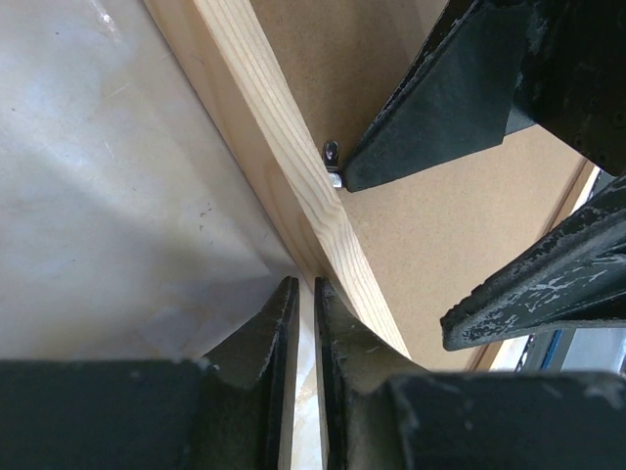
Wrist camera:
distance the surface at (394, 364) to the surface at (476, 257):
0.186 meters
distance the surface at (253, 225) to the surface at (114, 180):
0.046 meters
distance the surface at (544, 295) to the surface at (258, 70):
0.085 meters
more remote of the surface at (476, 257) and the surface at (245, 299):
the surface at (476, 257)
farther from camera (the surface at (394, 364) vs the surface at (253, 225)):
the surface at (253, 225)
